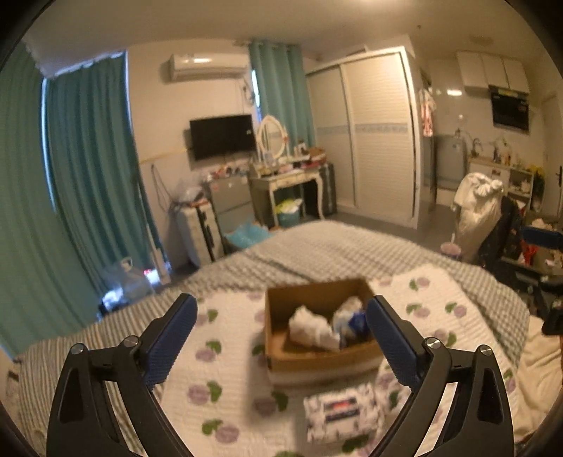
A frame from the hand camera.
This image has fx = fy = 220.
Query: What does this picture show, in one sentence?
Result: A gripper with two dark fingers is held over a bed with an open cardboard box and a white patterned pack on it, in a room with teal curtains, a wardrobe and a dressing table.
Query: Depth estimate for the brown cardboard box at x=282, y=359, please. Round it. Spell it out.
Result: twenty-eight centimetres
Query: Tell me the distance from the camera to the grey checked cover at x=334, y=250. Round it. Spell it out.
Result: seventy-three centimetres
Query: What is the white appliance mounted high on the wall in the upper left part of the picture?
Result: It is an air conditioner.
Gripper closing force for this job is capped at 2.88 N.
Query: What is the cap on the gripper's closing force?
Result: 2.88 N
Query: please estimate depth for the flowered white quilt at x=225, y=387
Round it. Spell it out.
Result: thirty-four centimetres
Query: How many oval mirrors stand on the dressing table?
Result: There is one oval mirror.
